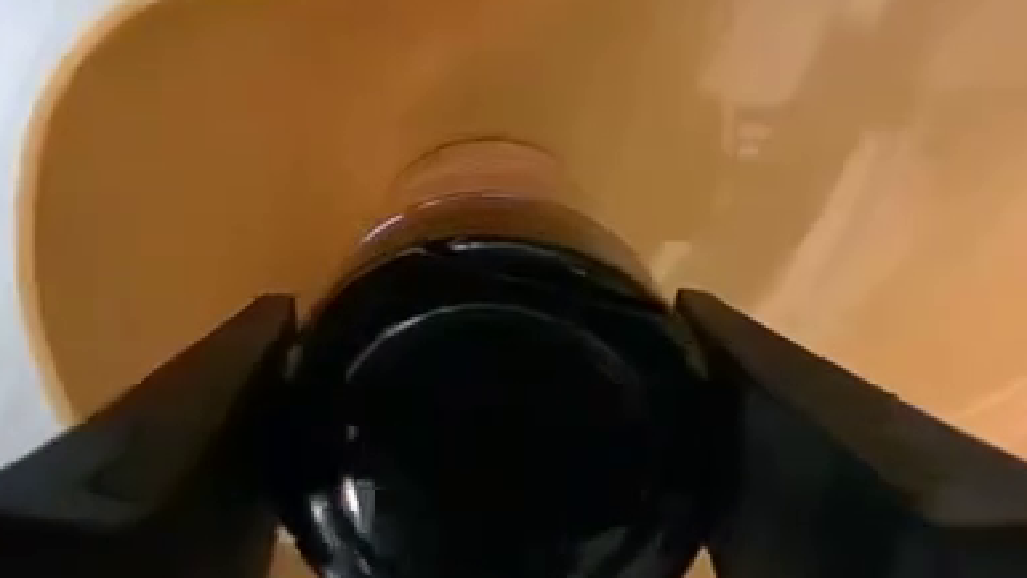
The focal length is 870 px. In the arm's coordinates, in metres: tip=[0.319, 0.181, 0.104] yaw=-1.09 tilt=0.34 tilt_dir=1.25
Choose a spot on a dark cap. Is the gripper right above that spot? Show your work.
Dark cap: pixel (482, 400)
Spot straight below the gripper: (481, 339)
Offset right in the image ~ 0.004 m
Offset up in the image ~ 0.001 m
Image right, in the arm's axes = (cos(yaw), sin(yaw)) = (cos(-1.09), sin(-1.09)) = (0.462, -0.887)
Image up, in the arm's axes = (-sin(yaw), cos(yaw)) = (0.887, 0.462)
Move = offset right * image right + offset up * image up = 0.004 * (0.462, -0.887) + 0.001 * (0.887, 0.462) = (0.003, -0.003) m
Goal = tip + move = (0.319, 0.181) + (0.003, -0.003) = (0.322, 0.178) m
Length of the move = sqrt(0.003**2 + (-0.003)**2) = 0.004 m
Lined up (within 0.02 m)? 0.004 < 0.02, so yes
